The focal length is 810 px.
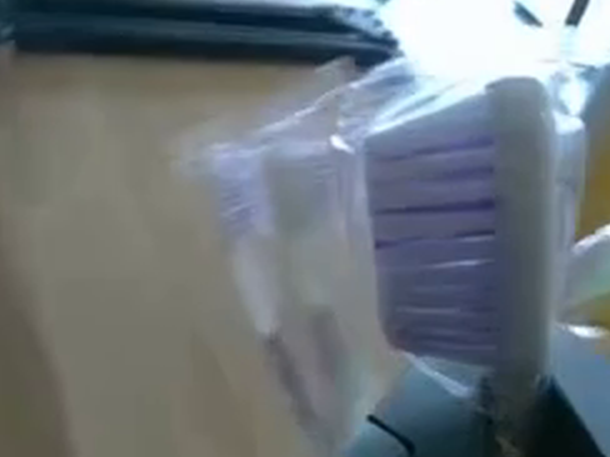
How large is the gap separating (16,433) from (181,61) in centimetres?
35.2

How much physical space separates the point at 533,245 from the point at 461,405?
0.056ft

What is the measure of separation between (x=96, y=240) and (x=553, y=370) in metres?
0.40

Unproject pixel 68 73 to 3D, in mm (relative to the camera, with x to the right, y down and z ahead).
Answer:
(-160, -108, 585)

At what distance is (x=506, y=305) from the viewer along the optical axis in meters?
0.08

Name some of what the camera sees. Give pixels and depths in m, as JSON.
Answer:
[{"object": "purple-bristled brush", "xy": [491, 243], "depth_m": 0.080}]

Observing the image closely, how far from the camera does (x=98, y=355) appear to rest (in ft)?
1.30

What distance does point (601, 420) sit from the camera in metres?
0.07

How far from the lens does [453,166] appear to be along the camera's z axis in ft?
0.27

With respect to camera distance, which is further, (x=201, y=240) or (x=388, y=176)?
(x=201, y=240)

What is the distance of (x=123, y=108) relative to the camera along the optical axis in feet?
1.85

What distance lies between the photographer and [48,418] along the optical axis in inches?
14.39

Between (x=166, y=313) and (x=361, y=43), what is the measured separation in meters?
0.36

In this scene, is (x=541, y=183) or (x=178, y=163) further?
(x=178, y=163)

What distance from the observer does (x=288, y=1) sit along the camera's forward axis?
29.02 inches

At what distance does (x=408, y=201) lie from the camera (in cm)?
8.7

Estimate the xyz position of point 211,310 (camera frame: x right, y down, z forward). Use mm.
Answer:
(-47, 43, 437)
